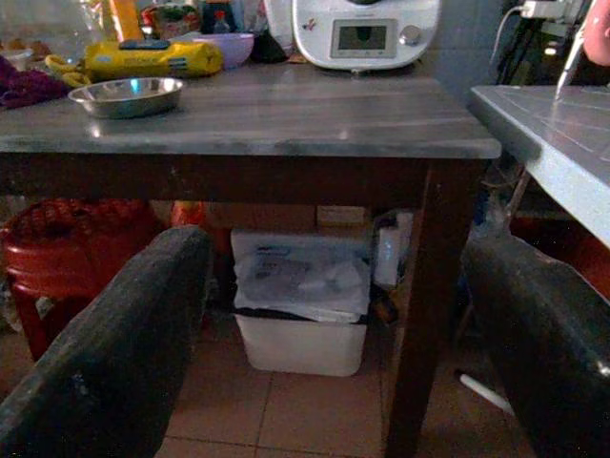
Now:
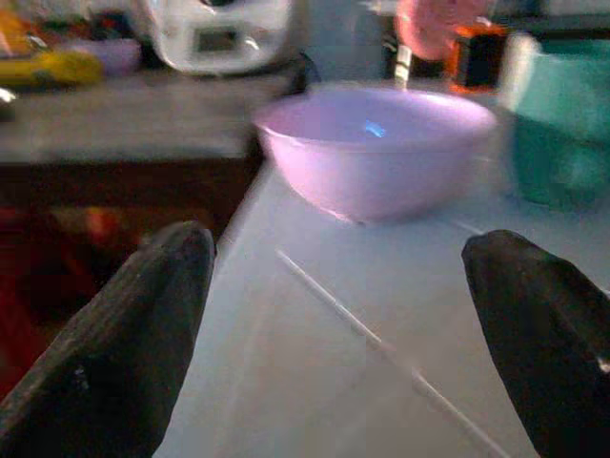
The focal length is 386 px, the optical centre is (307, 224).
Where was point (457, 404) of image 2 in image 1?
out of view
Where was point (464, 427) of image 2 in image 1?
out of view
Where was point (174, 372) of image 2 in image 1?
on the gripper
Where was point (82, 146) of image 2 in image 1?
[323, 141]
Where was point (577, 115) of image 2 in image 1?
out of view
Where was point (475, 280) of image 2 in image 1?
on the gripper
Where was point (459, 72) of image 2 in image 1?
out of view
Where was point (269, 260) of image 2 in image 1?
out of view
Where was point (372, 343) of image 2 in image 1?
out of view
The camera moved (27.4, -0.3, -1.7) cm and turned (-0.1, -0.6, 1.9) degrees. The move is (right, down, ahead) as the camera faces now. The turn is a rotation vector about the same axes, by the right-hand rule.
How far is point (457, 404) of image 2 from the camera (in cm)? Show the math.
In image 1: out of view, so can't triangulate
Depth ≈ 13.4 cm
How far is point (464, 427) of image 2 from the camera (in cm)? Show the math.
In image 1: out of view, so can't triangulate
Depth ≈ 12.6 cm
